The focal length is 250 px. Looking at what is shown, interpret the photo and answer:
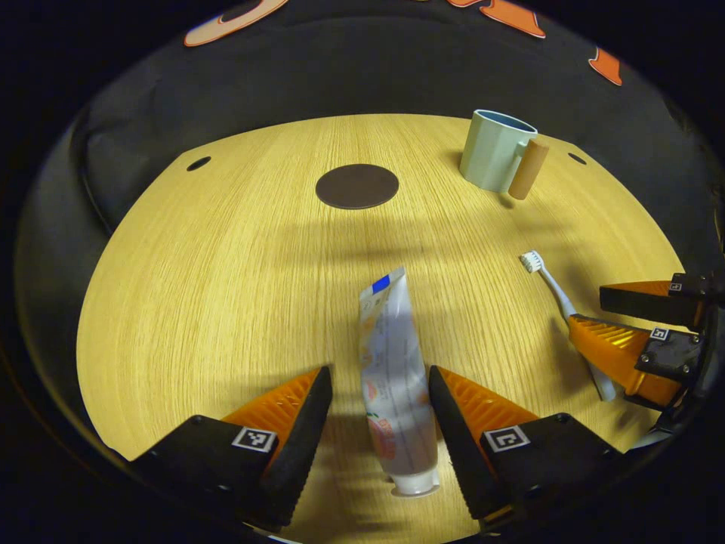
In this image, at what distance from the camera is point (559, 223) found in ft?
0.792

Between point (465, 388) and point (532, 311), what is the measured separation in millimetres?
122

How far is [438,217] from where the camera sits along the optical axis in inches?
9.91

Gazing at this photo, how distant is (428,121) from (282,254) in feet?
1.615

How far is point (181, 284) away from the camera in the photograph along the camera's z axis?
221mm

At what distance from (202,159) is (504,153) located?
2.012ft

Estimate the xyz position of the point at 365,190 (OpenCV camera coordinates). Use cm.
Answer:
(0.3, -11.4, 28.1)

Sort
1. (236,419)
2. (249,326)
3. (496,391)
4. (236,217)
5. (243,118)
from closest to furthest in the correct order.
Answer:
1. (236,419)
2. (496,391)
3. (249,326)
4. (236,217)
5. (243,118)

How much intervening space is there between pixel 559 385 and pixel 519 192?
0.761ft

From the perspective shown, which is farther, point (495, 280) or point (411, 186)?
point (411, 186)

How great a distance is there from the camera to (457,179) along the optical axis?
29.5 cm

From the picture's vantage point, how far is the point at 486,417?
0.283 ft

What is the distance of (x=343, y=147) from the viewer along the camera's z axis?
0.364 meters

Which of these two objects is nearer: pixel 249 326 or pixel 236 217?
pixel 249 326

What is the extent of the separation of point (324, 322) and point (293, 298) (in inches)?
1.50

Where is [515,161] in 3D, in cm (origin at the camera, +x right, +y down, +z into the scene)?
(18.0, -15.4, 21.9)

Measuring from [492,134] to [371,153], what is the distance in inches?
7.81

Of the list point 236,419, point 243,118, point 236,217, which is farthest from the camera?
point 243,118

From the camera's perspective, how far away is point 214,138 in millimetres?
482

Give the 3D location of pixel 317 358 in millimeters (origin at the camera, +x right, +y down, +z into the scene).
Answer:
(-35, 75, 172)

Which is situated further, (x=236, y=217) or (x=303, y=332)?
(x=236, y=217)

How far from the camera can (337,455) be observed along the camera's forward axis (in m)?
0.125

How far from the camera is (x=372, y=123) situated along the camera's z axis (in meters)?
0.438
